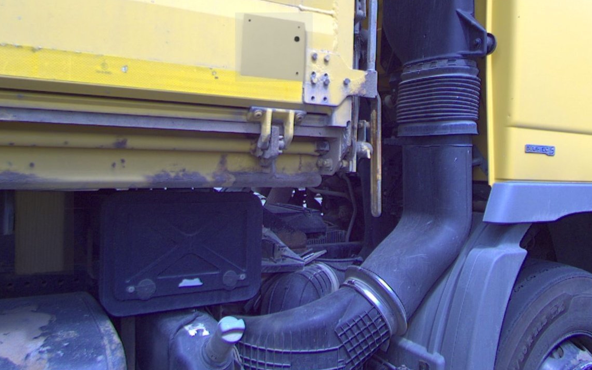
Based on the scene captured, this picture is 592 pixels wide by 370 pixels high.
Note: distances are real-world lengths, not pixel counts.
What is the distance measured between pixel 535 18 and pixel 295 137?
875 millimetres

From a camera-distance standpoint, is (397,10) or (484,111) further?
(397,10)

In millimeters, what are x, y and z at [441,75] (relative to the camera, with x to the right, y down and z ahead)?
(452, -328, 1579)

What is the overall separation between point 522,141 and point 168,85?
1.09 meters

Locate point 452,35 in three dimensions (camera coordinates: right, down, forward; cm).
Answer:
(50, -46, 162)

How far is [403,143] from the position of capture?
6.13 ft

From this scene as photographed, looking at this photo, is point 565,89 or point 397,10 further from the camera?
point 397,10

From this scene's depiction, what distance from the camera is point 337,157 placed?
2.72 m

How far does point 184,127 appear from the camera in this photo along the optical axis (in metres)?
1.10

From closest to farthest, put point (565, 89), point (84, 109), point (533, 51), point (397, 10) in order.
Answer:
point (84, 109), point (533, 51), point (565, 89), point (397, 10)

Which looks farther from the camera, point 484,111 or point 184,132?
point 484,111

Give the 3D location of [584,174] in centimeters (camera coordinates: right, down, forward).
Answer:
(101, -4, 180)

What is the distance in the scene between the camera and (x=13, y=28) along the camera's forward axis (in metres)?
1.20

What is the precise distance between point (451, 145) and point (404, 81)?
0.88ft

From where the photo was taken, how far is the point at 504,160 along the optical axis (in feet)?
5.62

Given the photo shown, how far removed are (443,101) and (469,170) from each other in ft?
1.10

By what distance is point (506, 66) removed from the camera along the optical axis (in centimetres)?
161

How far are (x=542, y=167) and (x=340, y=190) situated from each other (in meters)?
1.05

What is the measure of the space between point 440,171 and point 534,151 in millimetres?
304

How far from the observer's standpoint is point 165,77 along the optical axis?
1.40m

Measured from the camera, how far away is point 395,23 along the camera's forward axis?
183 centimetres

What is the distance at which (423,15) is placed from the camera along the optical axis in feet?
5.67

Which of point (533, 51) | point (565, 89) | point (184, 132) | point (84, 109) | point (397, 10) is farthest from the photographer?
point (397, 10)
